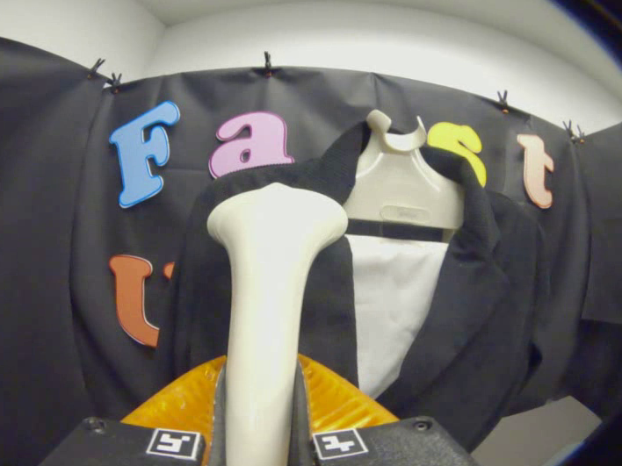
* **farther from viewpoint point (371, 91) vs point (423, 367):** point (371, 91)
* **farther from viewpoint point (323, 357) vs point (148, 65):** point (148, 65)
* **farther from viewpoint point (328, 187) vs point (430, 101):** point (430, 101)
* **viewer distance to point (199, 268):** 221 millimeters
